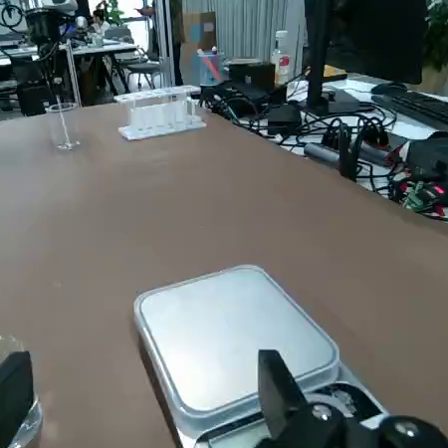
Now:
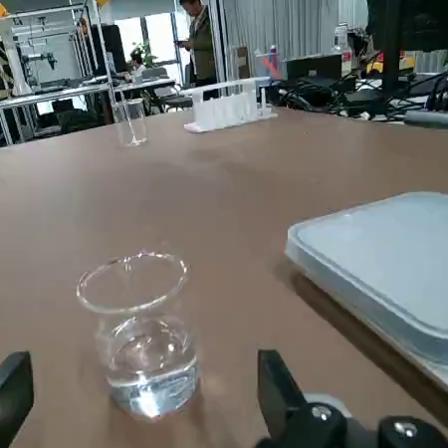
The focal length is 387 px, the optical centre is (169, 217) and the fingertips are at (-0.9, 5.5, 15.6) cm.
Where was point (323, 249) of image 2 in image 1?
[151, 322]
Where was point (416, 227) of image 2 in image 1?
[225, 305]
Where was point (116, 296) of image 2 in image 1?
out of view
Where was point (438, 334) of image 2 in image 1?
[184, 410]
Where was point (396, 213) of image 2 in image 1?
[219, 288]
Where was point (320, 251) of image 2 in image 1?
[148, 324]
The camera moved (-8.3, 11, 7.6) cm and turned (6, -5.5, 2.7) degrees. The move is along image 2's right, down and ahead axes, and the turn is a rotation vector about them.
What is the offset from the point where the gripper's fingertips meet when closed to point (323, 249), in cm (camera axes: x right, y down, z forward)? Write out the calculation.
In image 1: (151, 322)
Lens distortion: small
With the camera's turn undone = (151, 322) rotated by (-6, 5.5, -2.7) degrees = (194, 367)
Shift in x = 194 - 323 = -129 px
Pixels from centre = 194 - 169 = 25 px
Depth = (focal length × move right - pixels from centre × move ahead) / shift = (387 × (-8.3) - 25 × 7.6) / (-129) = (-3212.1 - 190) / (-129) = -3402.1 / (-129) = 26.4 cm
Right of the camera = (x - centre x) × depth / focal length = (323 - 169) × 26.4 / 387 = 10.5 cm
Down from the camera = (y - centre y) × depth / focal length = (249 - 217) × 26.4 / 387 = 2.2 cm
Offset = (right, down, depth) - fingertips = (10.5, 2.2, 26.4) - (-0.9, 5.5, 15.6) = (11.4, -3.3, 10.8) cm
Would closing now pinch that exact spot? no
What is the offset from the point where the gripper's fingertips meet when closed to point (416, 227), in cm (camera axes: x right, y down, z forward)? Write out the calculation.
In image 1: (225, 305)
Lens distortion: small
With the camera's turn undone = (225, 305) rotated by (-6, 5.5, -2.7) degrees = (271, 347)
Shift in x = 271 - 416 = -145 px
Pixels from centre = 271 - 169 = 102 px
Depth = (focal length × move right - pixels from centre × move ahead) / shift = (387 × (-8.3) - 102 × 7.6) / (-145) = (-3212.1 - 775.2) / (-145) = -3987.3 / (-145) = 27.5 cm
Right of the camera ≈ 17.8 cm
Down from the camera ≈ 0.7 cm
Offset = (right, down, depth) - fingertips = (17.8, 0.7, 27.5) - (-0.9, 5.5, 15.6) = (18.7, -4.8, 11.9) cm
Would closing now pinch that exact spot? no
